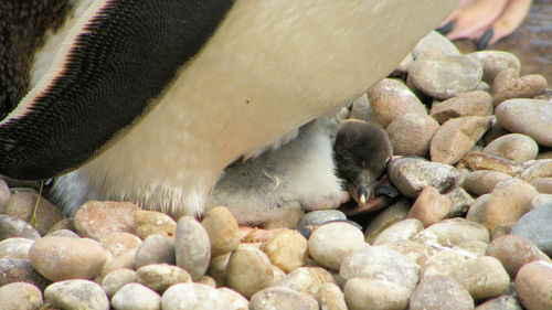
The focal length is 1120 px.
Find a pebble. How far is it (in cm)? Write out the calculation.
Position in the image: (381, 266)
Edges: (343, 260), (418, 273)
Span in the image = √((418 - 343)² + (273 - 260)²) = 76 px
True span ≈ 5.6 cm
Distance = focal length · true span / span in the image = 1120 · 5.6 / 76 = 82.5 cm
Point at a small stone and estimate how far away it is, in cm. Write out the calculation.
Position in the image: (67, 258)
Edges: (29, 256), (105, 259)
Span in the image = √((105 - 29)² + (259 - 256)²) = 76 px
True span ≈ 5.6 cm
Distance = focal length · true span / span in the image = 1120 · 5.6 / 76 = 82.5 cm
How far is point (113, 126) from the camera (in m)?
0.903
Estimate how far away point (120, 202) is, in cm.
98.8
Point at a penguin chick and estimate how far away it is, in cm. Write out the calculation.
Position in the image: (283, 181)
Edges: (207, 209), (332, 159)
Span in the image = √((332 - 207)² + (209 - 159)²) = 135 px
True span ≈ 12.9 cm
Distance = focal length · true span / span in the image = 1120 · 12.9 / 135 = 107.0 cm
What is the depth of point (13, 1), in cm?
89.0
